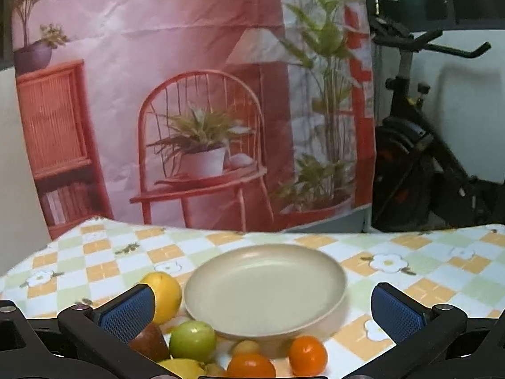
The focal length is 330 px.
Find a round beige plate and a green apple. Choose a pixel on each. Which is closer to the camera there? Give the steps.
Round beige plate: at (264, 291), depth ≈ 40.8 cm
Green apple: at (192, 340), depth ≈ 28.8 cm
Comparison: 28.8 < 40.8
Closer to the camera: green apple
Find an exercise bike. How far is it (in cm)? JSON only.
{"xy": [423, 188], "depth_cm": 124.5}
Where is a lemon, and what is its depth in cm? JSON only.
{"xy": [167, 289], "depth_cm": 35.7}
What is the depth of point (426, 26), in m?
1.395
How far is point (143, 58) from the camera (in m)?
0.845
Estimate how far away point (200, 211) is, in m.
1.067
